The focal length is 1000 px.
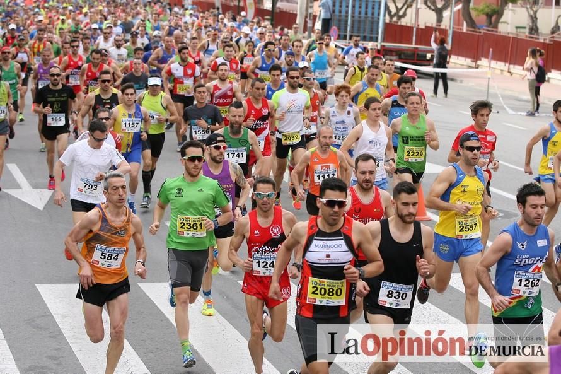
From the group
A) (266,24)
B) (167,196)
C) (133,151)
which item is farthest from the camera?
(266,24)

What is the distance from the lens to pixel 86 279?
8344mm

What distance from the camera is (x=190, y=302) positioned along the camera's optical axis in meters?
9.52

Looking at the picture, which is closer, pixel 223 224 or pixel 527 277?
pixel 527 277

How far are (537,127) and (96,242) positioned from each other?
58.4ft

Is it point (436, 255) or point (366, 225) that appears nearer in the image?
point (366, 225)

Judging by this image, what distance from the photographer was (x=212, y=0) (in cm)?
7725

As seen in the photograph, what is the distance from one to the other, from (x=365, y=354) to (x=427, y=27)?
126 feet

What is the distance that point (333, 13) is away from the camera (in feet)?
134

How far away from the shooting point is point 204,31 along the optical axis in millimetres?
37531

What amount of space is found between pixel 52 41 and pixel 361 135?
16347 mm

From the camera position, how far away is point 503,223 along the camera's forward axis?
47.1 feet

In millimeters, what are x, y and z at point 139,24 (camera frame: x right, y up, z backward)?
(-4179, 4805, -29672)

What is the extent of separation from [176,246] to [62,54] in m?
15.8

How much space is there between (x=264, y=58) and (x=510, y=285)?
1394 centimetres

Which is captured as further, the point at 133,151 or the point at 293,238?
the point at 133,151

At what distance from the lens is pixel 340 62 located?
2477 cm

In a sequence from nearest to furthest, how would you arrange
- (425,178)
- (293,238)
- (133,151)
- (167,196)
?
(293,238), (167,196), (133,151), (425,178)

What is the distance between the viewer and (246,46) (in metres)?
26.7

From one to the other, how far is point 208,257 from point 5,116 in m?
7.41

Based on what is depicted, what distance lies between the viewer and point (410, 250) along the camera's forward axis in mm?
8055

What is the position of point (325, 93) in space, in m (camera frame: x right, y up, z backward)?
(1.02, 2.11, -22.67)

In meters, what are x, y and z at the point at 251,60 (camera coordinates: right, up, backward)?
(-0.73, 3.17, -25.06)
